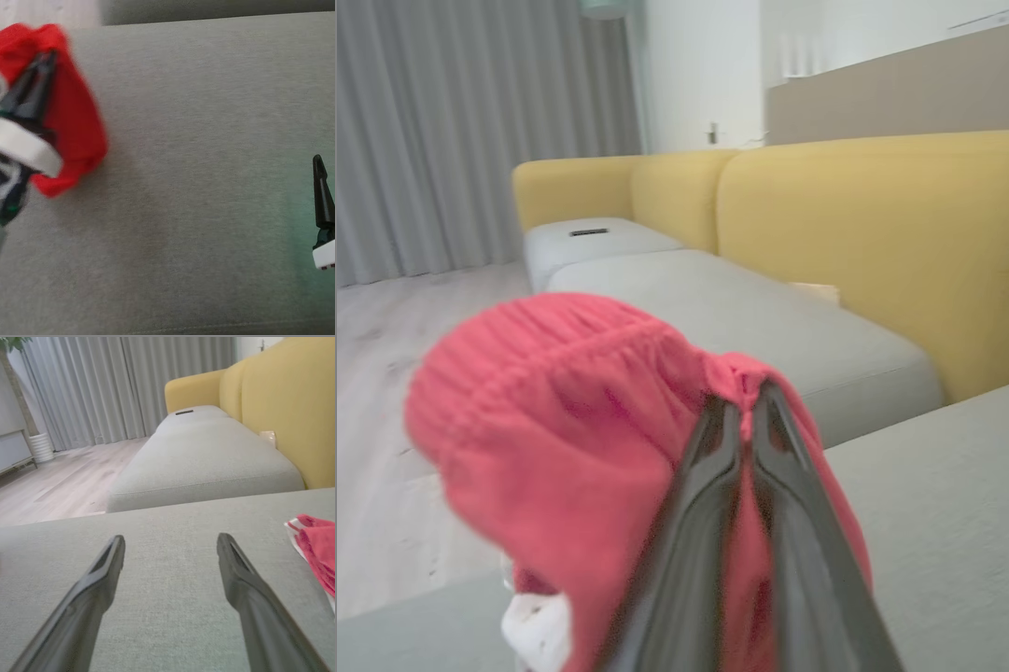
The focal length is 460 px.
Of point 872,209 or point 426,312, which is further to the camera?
point 426,312

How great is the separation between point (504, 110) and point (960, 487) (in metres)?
3.62

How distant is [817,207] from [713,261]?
396mm

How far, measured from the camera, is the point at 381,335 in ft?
7.20

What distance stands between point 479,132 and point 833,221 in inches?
118.47

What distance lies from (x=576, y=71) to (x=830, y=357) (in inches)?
132.12

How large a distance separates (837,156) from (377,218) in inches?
125.67

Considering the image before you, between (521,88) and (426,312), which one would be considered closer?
(426,312)

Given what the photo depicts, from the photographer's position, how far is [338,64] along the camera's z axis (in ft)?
9.66

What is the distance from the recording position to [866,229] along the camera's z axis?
2.930 ft

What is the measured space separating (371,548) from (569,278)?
75.5 centimetres

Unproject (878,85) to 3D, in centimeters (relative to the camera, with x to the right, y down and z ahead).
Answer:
(55.9, -68.8, 119.2)

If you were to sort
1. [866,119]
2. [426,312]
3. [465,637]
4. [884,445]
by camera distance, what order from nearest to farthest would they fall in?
[465,637], [884,445], [866,119], [426,312]

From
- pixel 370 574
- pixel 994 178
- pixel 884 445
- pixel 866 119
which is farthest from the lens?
pixel 866 119

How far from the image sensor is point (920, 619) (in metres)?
0.25

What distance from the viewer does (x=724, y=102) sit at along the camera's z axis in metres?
2.09

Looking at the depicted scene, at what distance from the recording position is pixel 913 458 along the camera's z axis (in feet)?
1.34

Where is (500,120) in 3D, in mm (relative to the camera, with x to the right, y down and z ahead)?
(-1138, -1442, 3291)

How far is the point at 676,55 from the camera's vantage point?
8.399 ft

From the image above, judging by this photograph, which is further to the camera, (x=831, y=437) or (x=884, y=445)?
(x=831, y=437)

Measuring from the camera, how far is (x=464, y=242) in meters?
3.44

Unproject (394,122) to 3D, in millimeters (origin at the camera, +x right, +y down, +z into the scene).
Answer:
(-1715, -1325, 3107)

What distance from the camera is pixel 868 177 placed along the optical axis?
0.88 metres
